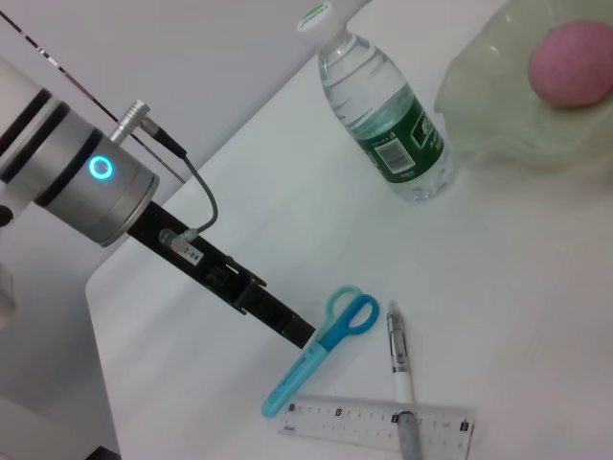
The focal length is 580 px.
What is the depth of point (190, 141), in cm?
84.4
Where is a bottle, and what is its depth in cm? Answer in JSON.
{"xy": [374, 101], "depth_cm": 43.8}
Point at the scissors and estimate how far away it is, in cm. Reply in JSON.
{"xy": [335, 330], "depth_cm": 45.0}
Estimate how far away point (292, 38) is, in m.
0.85
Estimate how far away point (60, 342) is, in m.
0.85
